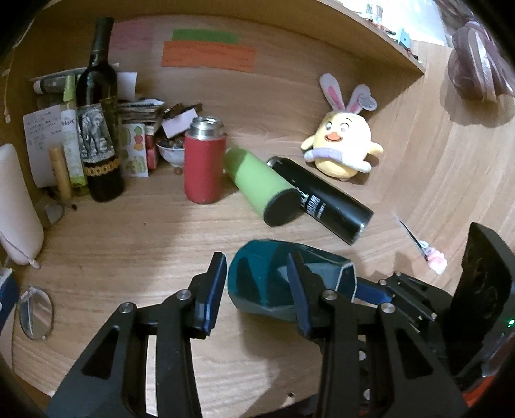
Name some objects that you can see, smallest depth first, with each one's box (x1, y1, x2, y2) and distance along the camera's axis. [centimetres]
1. red thermos bottle: [184, 116, 226, 204]; 24.7 cm
2. green tumbler: [224, 147, 301, 227]; 25.8 cm
3. black cylindrical bottle: [267, 156, 374, 245]; 26.7 cm
4. orange paper strip: [161, 41, 256, 73]; 30.0 cm
5. white bowl: [157, 145, 184, 168]; 35.6 cm
6. yellow duck plush toy: [301, 74, 384, 180]; 41.7 cm

